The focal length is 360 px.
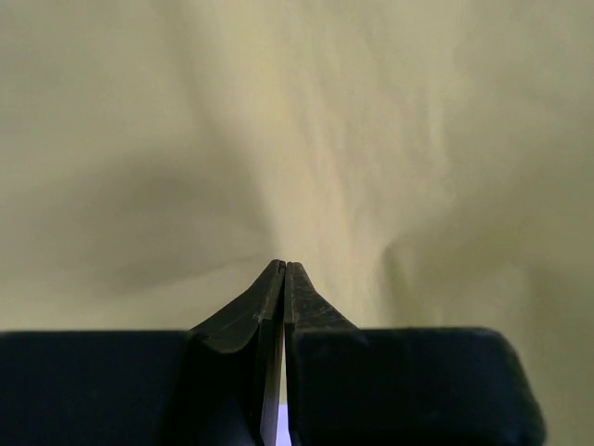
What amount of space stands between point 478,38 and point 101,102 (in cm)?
15.6

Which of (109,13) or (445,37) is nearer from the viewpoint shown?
(109,13)

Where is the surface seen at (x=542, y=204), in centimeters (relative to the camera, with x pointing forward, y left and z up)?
(19.8, -13.4, 1.3)

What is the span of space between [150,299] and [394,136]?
5.27 inches

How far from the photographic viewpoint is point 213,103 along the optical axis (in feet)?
0.462

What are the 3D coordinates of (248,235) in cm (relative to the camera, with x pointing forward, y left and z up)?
(16.5, 2.3, -0.3)

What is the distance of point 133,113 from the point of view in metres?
0.136

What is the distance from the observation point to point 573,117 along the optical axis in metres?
0.181

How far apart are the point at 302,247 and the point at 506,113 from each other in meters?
0.117

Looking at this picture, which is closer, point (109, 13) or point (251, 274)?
point (109, 13)

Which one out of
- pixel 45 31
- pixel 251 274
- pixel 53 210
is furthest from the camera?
pixel 251 274

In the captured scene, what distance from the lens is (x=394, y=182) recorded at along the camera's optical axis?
173 mm

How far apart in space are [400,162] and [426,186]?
2.0 cm

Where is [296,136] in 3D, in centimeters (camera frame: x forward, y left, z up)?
(15.4, 0.1, 3.9)

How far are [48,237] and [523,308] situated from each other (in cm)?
26.0

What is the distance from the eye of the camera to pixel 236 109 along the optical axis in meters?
0.143

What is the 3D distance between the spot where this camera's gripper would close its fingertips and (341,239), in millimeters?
40

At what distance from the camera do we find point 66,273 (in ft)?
0.502

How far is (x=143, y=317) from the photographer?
0.552ft

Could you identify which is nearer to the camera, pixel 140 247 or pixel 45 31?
pixel 45 31

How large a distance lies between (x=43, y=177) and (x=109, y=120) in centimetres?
3.4

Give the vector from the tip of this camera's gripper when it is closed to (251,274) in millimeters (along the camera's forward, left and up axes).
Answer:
(23, 17, -6)

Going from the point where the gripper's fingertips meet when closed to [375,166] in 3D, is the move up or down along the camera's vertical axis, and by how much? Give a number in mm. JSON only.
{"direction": "up", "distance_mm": 45}

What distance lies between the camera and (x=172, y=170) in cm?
14.7

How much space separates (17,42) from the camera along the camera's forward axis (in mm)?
120

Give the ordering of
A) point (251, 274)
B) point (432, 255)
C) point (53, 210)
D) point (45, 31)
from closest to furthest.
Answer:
point (45, 31)
point (53, 210)
point (251, 274)
point (432, 255)

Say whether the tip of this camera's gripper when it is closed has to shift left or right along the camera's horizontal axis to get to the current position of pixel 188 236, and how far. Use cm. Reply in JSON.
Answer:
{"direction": "left", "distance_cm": 4.3}
